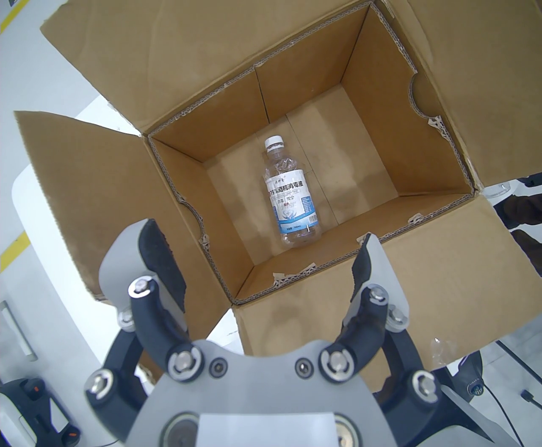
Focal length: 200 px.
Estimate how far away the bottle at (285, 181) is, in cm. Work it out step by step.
Physical size ≈ 18.1 cm
Endpoints: (272, 136), (304, 244)
Apparent size = √((304 − 272)² + (244 − 136)²) = 113 px
Distance = focal length × physical size / apparent size = 200 × 18.1 / 113 = 32.0 cm
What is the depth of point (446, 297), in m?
0.178
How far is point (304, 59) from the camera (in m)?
0.241
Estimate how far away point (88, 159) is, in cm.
16.0
